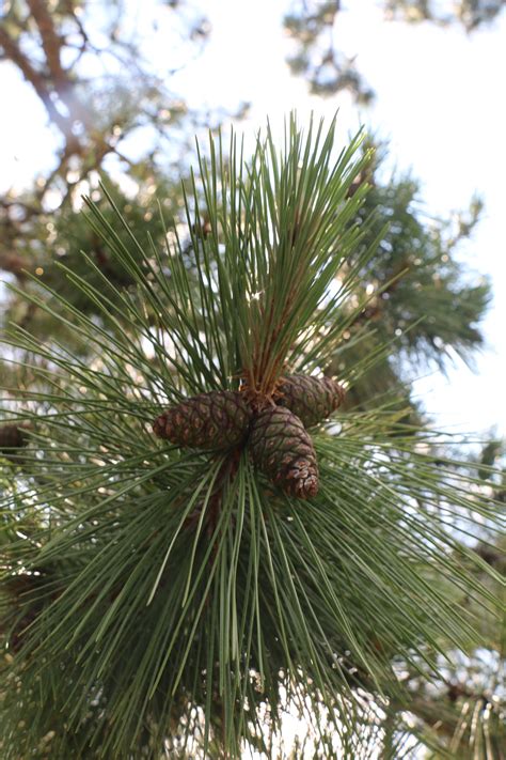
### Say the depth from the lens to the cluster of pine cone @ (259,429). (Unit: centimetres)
95.3 centimetres.

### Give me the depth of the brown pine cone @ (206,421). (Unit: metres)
0.952 metres.

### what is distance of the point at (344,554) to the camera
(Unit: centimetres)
99.6 centimetres.

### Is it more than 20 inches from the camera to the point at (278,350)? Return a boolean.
True

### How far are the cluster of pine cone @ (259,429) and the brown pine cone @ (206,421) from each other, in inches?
1.6 inches.

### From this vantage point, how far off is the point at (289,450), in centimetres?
92.7 centimetres.

